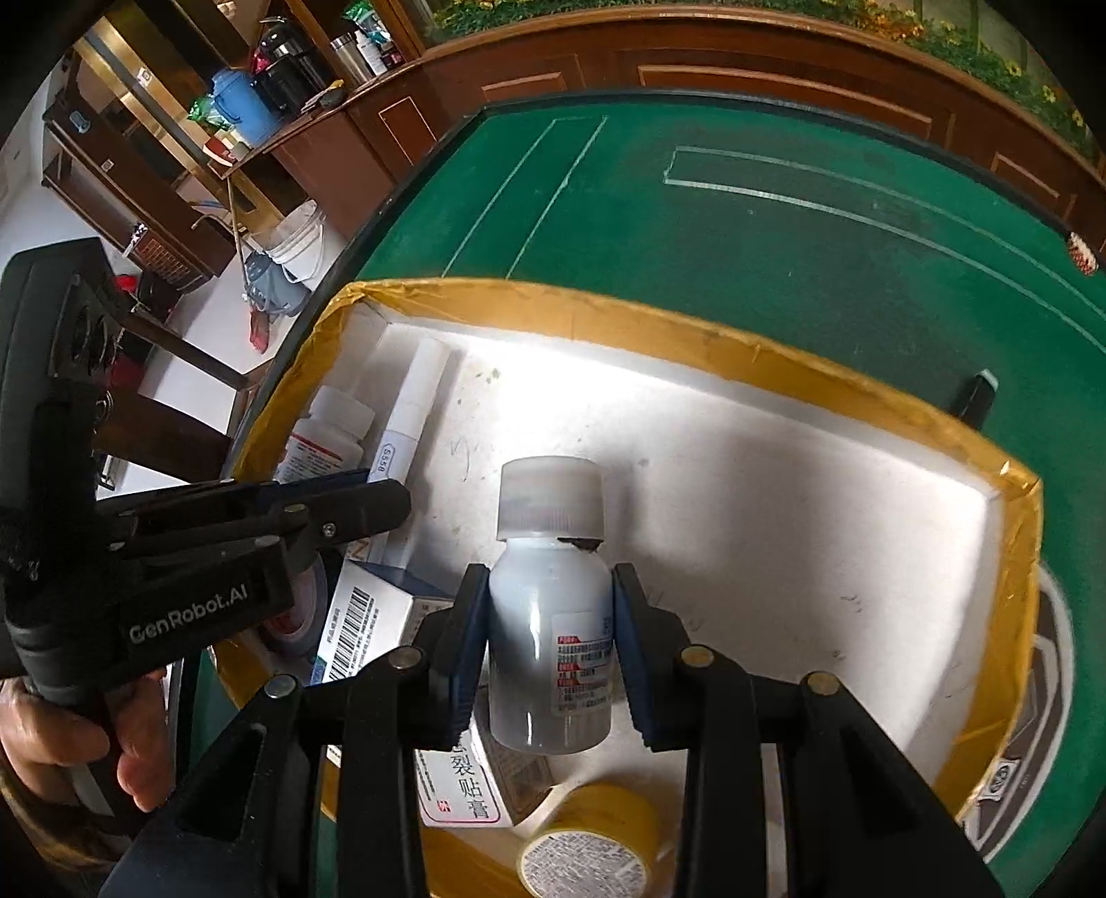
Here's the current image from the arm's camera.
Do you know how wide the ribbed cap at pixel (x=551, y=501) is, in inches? 1 inch
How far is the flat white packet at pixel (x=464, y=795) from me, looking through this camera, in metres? 0.09 metres
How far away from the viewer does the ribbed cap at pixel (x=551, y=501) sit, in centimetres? 10 centimetres
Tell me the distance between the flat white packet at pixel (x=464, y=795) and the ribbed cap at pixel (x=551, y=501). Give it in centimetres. 9 centimetres
